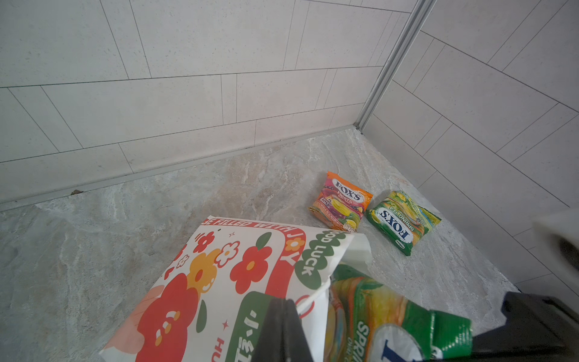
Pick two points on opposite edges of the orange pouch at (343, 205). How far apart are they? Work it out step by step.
Physical size ≈ 12.0 cm
Edges: (320, 193), (361, 215)
Size in the image = sqrt((361 - 320)^2 + (215 - 193)^2) = 47 px
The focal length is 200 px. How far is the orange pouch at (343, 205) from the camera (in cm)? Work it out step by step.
Distance from the camera = focal length * physical size / size in the image = 200 * 12.0 / 47 = 51.1 cm
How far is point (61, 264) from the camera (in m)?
0.353
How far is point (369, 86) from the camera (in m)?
0.709
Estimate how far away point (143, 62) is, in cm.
36.3
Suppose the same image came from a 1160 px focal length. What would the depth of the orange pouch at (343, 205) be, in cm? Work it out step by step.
Distance from the camera = focal length * physical size / size in the image = 1160 * 12.0 / 47 = 296.2 cm
